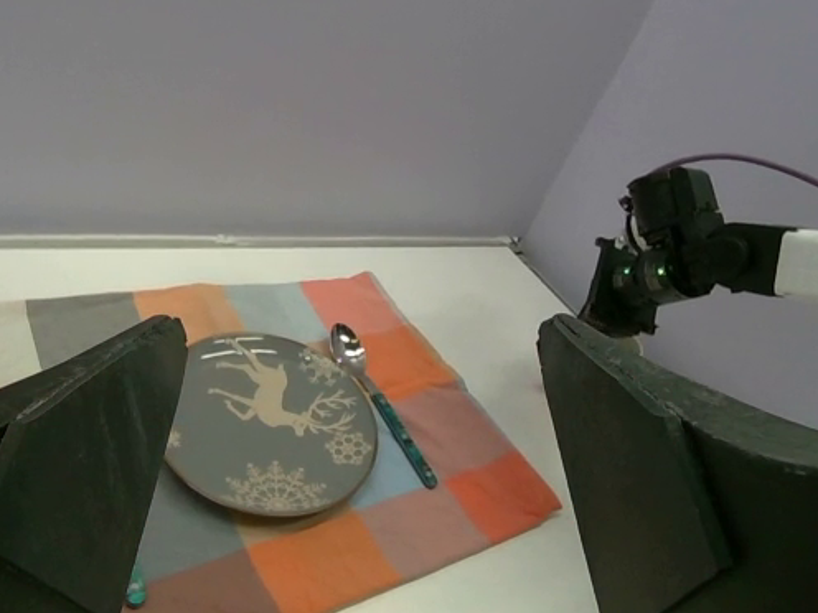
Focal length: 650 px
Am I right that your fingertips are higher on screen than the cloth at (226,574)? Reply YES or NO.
YES
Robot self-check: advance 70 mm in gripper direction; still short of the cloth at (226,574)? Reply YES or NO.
NO
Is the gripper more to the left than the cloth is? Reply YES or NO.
NO
